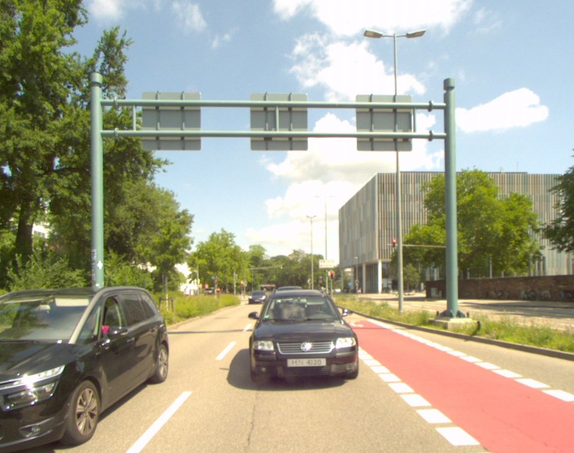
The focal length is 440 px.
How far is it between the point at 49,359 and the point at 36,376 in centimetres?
34

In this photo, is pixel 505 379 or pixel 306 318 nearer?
pixel 505 379

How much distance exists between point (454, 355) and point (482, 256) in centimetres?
5966

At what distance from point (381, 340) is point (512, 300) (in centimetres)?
3434

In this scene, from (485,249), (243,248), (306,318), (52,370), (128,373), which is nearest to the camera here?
(52,370)

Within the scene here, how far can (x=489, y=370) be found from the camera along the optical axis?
7673 millimetres

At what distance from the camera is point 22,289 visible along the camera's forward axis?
19.4 m

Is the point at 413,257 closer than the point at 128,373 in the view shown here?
No

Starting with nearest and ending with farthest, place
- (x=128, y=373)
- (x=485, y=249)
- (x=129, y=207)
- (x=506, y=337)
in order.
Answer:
(x=128, y=373) < (x=506, y=337) < (x=129, y=207) < (x=485, y=249)

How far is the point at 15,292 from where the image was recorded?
18.8 meters

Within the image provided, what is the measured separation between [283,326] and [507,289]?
41.8 metres

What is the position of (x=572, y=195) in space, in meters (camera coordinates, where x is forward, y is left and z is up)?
(31.91, -19.98, 1.95)

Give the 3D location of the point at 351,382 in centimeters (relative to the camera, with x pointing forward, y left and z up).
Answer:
(655, -98, -245)

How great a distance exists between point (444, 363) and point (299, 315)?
10.2 ft

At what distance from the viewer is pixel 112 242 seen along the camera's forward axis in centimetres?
3651

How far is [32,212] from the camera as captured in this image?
21346 millimetres

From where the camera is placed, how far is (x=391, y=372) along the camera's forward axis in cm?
774

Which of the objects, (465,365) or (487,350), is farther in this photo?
(487,350)

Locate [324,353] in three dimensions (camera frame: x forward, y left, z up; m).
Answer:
(6.06, -0.52, -1.83)

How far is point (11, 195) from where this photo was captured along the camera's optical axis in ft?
73.1

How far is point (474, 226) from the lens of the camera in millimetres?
51847

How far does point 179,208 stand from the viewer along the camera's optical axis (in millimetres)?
51825

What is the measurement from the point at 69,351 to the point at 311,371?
3157 mm
